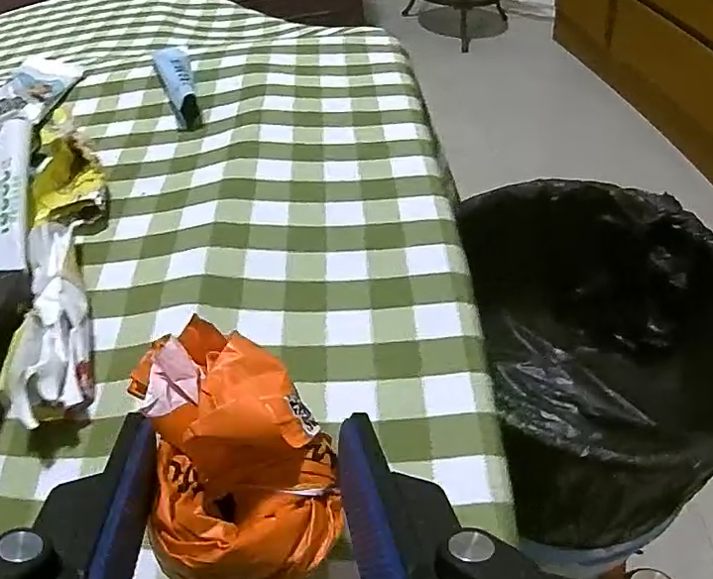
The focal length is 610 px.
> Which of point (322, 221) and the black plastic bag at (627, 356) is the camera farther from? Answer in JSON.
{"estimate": "black plastic bag at (627, 356)"}
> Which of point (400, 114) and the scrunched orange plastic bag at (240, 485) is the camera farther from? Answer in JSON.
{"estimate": "point (400, 114)"}
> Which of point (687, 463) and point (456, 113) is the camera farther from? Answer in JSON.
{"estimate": "point (456, 113)"}
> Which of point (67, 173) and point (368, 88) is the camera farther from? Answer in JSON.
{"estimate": "point (368, 88)"}
